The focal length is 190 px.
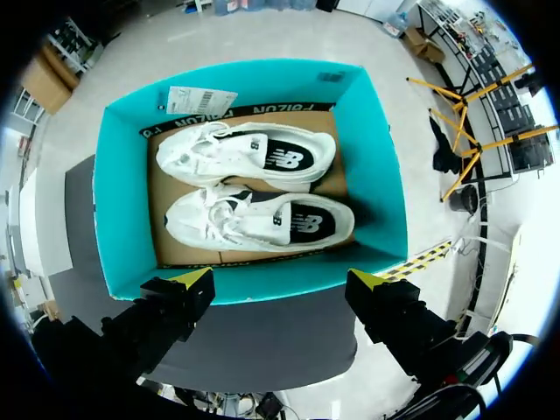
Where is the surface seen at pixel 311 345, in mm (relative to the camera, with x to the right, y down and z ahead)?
(70, 317, 333)

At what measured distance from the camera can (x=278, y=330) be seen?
1.071ft

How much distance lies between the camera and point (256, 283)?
210 mm

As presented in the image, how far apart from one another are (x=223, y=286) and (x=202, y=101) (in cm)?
27.5

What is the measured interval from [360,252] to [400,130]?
1.491m

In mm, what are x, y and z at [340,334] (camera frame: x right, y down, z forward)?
(139, 299, 341)

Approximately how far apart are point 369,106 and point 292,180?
160 mm

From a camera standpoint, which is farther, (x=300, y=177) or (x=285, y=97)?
(x=285, y=97)

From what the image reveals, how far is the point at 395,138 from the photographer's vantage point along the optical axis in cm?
123.2

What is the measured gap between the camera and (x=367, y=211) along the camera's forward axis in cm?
27.7

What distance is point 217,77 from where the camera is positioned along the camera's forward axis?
0.646 ft

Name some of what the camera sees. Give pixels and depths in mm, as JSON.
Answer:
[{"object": "open teal shoebox", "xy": [122, 201], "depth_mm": 215}, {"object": "paper tag", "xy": [199, 99], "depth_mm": 237}]

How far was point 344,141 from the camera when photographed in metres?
0.315

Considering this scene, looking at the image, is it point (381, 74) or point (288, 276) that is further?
point (381, 74)

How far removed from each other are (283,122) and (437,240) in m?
1.792

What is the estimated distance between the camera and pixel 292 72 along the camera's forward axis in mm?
211

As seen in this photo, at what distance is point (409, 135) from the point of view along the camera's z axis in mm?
1246

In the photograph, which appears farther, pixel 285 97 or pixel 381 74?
pixel 381 74
